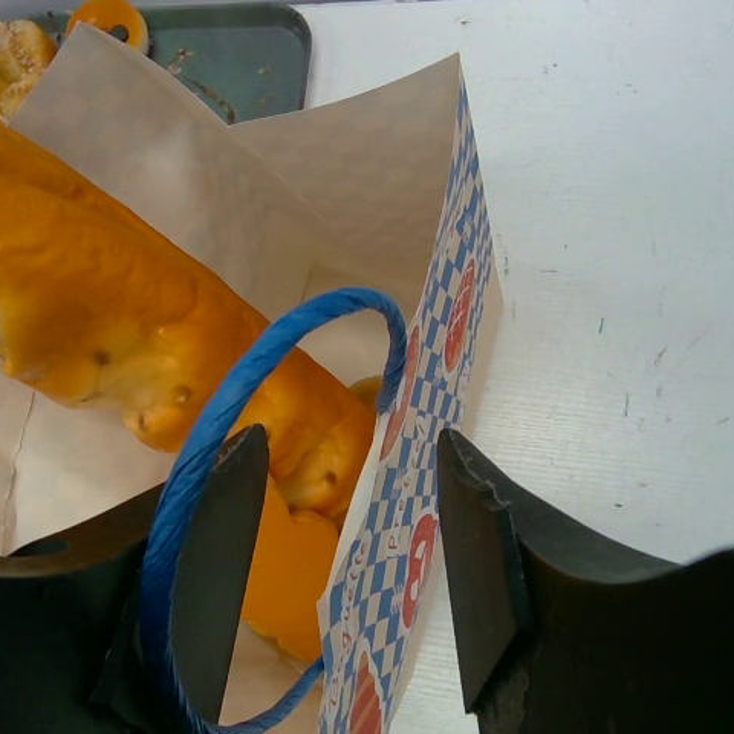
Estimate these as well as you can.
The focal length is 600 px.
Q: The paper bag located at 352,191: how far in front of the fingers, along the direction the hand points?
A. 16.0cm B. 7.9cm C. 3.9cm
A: A
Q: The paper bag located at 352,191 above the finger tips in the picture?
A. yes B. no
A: A
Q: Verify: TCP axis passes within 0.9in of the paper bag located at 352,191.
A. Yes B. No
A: B
